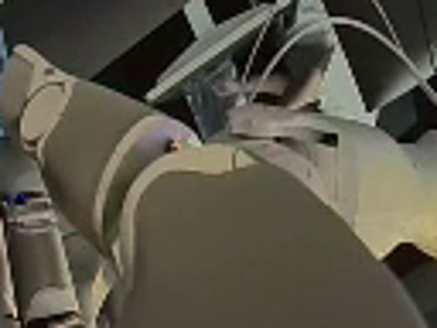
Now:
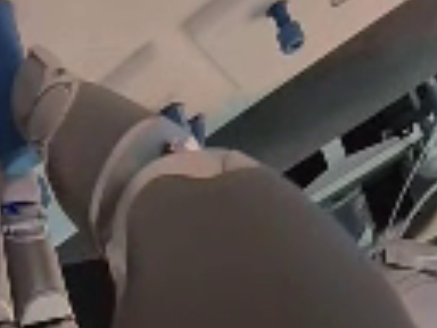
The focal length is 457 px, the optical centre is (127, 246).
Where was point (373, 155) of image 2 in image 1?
[243, 22]
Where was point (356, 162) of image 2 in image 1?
[226, 30]
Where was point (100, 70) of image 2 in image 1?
out of view
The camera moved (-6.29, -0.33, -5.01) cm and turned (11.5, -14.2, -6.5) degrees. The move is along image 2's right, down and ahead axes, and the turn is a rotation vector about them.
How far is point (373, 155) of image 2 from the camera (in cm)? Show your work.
Match in image 1: (243, 22)
Lens distortion: too large to triangulate
Depth by eye ≈ 140.2 cm
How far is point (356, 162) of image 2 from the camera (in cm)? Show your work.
Match in image 1: (226, 30)
Lens distortion: too large to triangulate
Depth by eye ≈ 145.7 cm
